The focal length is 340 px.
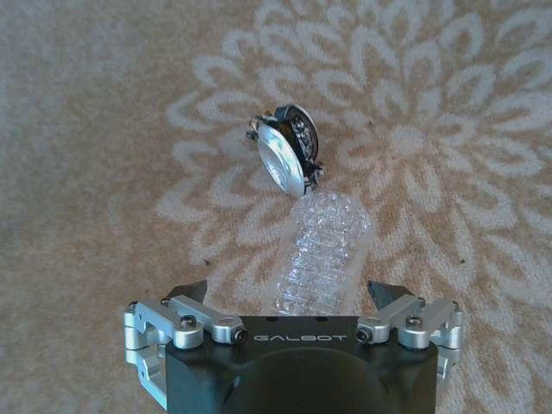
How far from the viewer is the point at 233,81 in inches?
13.48

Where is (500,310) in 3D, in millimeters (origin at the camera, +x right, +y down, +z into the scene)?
(174, 77, 255)

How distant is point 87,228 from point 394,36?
0.352 metres

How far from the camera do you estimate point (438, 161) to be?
294 millimetres

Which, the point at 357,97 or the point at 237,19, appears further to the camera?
the point at 237,19

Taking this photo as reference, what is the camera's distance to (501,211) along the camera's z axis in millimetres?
276

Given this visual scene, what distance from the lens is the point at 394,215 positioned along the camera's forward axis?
0.935 ft

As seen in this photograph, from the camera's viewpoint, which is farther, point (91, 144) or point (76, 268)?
point (91, 144)

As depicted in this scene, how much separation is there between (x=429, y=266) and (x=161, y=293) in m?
0.223

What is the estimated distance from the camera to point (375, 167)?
299mm

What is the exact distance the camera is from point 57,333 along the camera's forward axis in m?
0.290

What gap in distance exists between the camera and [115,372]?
0.275 m

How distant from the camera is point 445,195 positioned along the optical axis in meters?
0.285

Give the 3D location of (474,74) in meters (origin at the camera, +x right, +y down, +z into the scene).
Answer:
(0.190, -0.127, 0.313)

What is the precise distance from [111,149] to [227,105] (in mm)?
124

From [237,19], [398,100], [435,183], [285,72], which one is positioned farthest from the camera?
[237,19]

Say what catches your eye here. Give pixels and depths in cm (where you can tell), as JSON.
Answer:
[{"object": "floor", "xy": [103, 129], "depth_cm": 34.4}, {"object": "clear bottle", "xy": [321, 253]}]

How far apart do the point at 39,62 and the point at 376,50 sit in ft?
1.219
